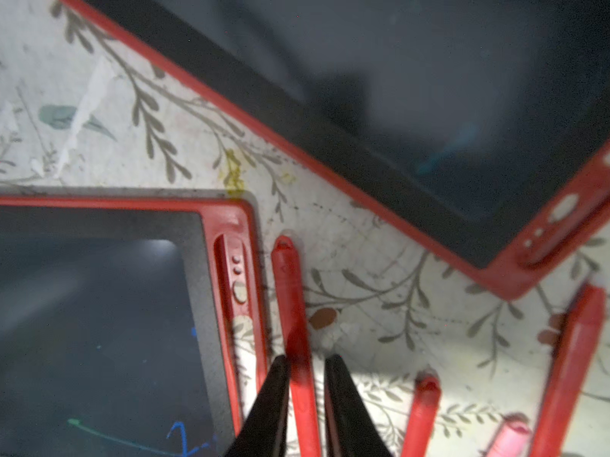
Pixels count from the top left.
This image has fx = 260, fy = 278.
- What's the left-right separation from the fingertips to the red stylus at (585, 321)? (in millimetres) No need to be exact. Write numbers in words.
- eighty-two millimetres right
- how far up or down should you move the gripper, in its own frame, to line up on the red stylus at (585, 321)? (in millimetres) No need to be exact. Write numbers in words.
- twenty-nine millimetres up
